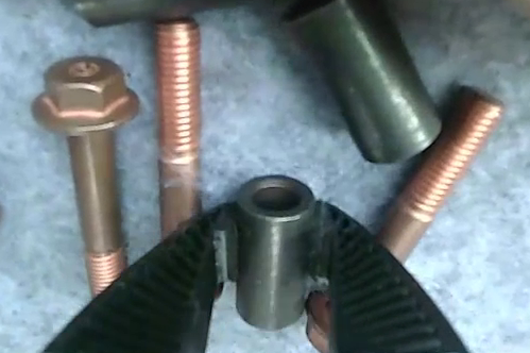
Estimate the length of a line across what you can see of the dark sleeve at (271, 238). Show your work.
Actual size ~ 3.7 cm
Endpoints: (271, 175), (271, 330)
Apparent size = 330 - 175 = 155 px
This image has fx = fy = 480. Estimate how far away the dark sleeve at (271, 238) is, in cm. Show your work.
Distance from the camera = focal length * actual size / apparent size = 480 * 3.7 / 155 = 11.5 cm
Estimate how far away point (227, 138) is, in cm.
11.0
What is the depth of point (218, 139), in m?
0.110
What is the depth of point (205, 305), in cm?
9.9
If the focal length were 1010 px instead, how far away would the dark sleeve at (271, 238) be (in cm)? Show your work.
Distance from the camera = focal length * actual size / apparent size = 1010 * 3.7 / 155 = 24.1 cm
